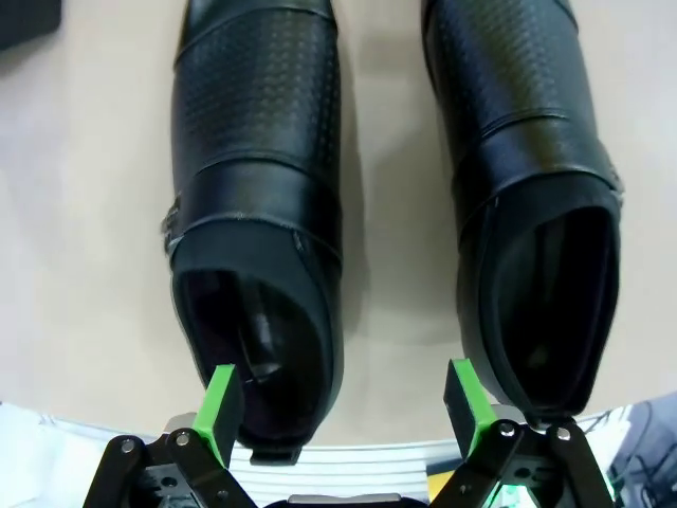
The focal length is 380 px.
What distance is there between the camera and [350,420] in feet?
0.925

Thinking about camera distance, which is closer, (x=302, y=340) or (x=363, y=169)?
(x=302, y=340)

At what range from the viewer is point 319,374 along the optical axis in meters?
0.157

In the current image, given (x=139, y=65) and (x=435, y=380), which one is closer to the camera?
(x=139, y=65)

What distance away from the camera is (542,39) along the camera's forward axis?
4.84 inches

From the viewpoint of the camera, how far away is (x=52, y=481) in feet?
1.492

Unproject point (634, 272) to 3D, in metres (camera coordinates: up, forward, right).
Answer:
(-0.008, 0.217, 0.212)

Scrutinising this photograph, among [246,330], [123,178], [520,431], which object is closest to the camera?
[520,431]

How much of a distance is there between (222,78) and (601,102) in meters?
0.209

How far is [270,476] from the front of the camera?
0.530 m

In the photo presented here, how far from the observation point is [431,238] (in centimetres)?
21.9

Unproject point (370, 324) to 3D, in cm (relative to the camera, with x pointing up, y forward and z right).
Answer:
(-4.1, 24.5, 2.1)

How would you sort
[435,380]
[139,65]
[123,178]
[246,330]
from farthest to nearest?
[435,380], [123,178], [139,65], [246,330]

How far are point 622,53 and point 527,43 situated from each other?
11.4cm

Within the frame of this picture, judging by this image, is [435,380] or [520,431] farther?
[435,380]

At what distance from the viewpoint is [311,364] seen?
0.516 feet

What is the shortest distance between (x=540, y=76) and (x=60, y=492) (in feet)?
2.557

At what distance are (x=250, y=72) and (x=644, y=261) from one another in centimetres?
27.7

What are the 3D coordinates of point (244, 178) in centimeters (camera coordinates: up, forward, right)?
(2.9, 13.0, -3.3)

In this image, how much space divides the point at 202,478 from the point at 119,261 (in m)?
0.209

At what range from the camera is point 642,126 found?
0.584 feet

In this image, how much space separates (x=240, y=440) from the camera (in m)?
0.164

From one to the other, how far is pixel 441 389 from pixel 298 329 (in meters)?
0.159
